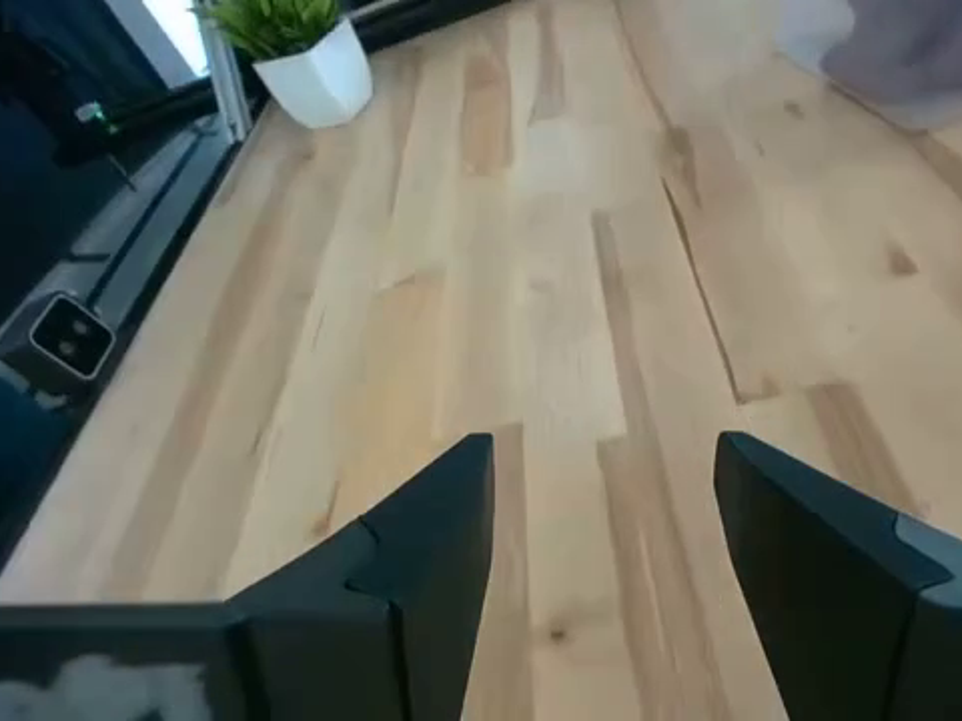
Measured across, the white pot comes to 0.08 m.
